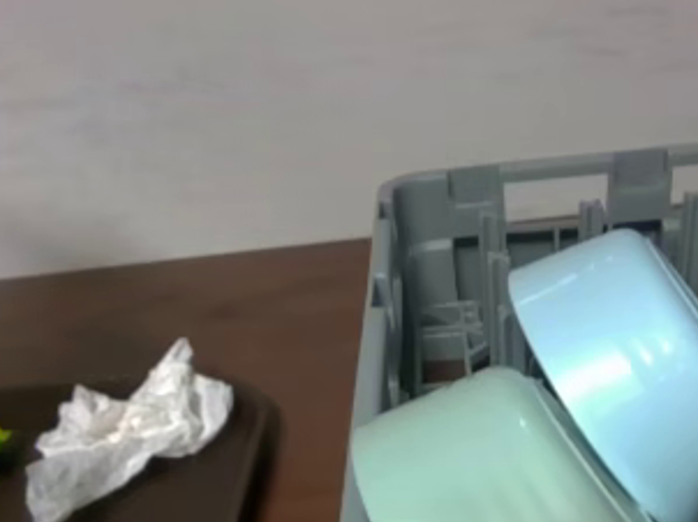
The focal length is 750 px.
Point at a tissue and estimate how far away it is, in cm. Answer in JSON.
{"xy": [112, 430], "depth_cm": 38.7}
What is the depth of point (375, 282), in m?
0.32
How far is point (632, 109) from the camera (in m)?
0.56
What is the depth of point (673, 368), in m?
0.24
